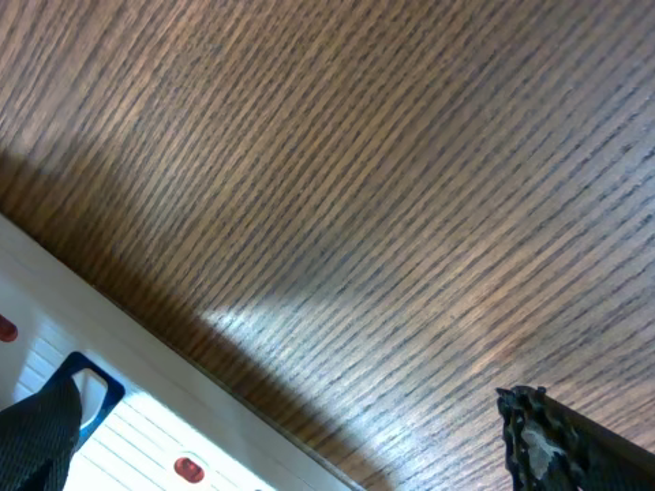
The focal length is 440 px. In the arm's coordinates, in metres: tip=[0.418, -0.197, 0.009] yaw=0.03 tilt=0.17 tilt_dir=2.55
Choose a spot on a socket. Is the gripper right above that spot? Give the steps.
Socket: pixel (26, 356)
Spot straight below the gripper: (303, 354)
Gap right in the picture ~ -0.062 m
Gap up in the picture ~ 0.007 m
Picture right, in the arm's axes = (cos(yaw), sin(yaw)) = (cos(0.03), sin(0.03)) = (1.000, 0.030)
Picture up, in the arm's axes = (-sin(yaw), cos(yaw)) = (-0.030, 1.000)
Move = gap right * picture right + gap up * picture up = -0.062 * (1.000, 0.030) + 0.007 * (-0.030, 1.000) = (-0.062, 0.005) m
New position = tip + move = (0.418, -0.197) + (-0.062, 0.005) = (0.356, -0.192) m
Distance to move = sqrt((-0.062)**2 + 0.005**2) = 0.062 m
Lined up (within 0.02 m)? 0.062 >= 0.02, so no
